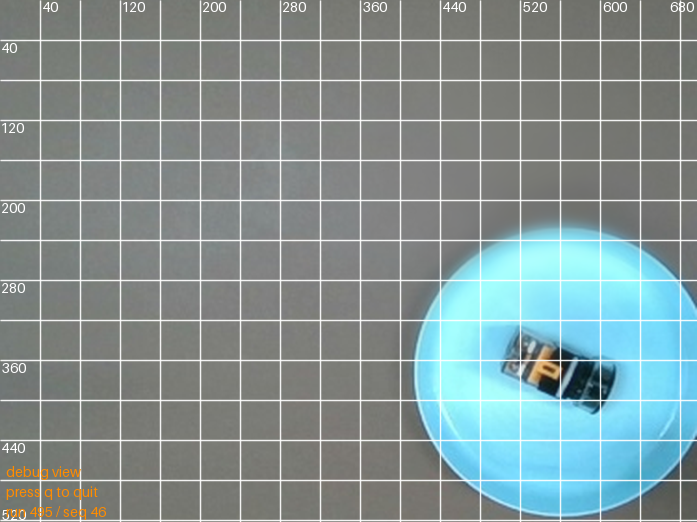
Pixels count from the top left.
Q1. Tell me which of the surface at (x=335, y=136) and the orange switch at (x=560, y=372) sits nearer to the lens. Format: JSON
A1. {"answer": "orange switch at (x=560, y=372)"}

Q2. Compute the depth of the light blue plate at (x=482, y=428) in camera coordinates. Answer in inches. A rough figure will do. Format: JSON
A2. {"answer_in": 18}

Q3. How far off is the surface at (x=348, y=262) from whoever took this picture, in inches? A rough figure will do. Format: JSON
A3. {"answer_in": 19}

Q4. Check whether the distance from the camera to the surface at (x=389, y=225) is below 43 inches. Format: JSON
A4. {"answer": true}

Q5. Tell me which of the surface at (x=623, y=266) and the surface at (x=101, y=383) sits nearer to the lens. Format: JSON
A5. {"answer": "surface at (x=623, y=266)"}

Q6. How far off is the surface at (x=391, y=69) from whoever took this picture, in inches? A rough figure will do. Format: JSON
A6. {"answer_in": 19}

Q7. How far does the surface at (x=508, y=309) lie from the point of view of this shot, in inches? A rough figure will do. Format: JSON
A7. {"answer_in": 18}

